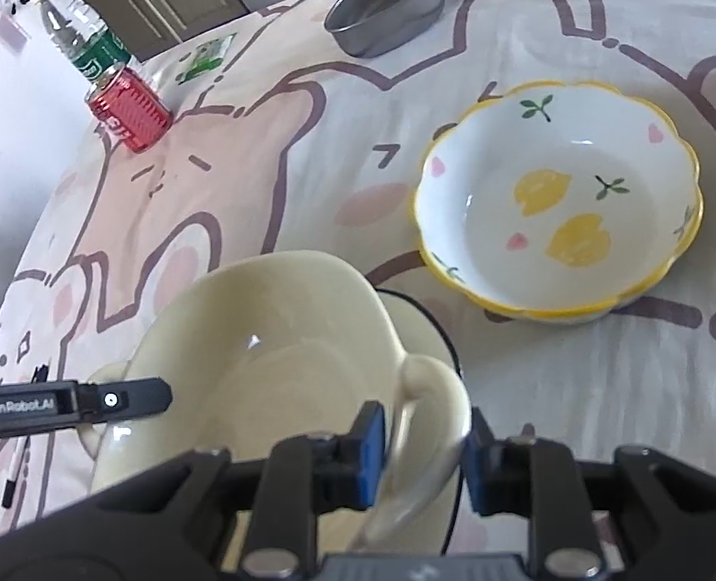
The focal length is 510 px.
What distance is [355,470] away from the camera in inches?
3.71

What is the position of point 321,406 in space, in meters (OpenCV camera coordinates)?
(-0.014, 0.044, 0.191)

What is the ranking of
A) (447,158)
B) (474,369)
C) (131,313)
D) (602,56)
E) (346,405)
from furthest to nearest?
(131,313) > (602,56) > (447,158) > (474,369) > (346,405)

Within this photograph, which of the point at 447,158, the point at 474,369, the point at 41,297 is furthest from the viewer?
the point at 41,297

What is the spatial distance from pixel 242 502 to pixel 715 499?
8.3 centimetres

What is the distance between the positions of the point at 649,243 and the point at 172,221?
1.245 ft

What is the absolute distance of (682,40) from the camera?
292mm

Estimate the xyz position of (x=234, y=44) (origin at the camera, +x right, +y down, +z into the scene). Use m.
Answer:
(-0.160, -0.302, 0.569)

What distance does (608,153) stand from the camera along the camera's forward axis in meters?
0.266

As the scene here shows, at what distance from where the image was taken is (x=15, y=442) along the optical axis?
42.0 cm

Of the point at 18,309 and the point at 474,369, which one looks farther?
the point at 18,309

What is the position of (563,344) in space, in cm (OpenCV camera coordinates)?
(10.3, 2.7, 24.1)

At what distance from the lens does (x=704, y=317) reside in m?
0.211

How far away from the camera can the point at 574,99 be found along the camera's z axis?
26.4cm

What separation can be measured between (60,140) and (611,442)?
1.245 meters

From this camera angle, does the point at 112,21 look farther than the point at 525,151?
Yes

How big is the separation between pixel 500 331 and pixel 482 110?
0.426 ft

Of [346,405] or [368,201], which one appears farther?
[368,201]

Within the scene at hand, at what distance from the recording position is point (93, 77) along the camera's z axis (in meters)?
0.537

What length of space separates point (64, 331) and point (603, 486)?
1.650 feet

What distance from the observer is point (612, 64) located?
30.8cm

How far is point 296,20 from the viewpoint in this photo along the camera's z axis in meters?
0.524

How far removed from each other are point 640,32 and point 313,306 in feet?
1.074
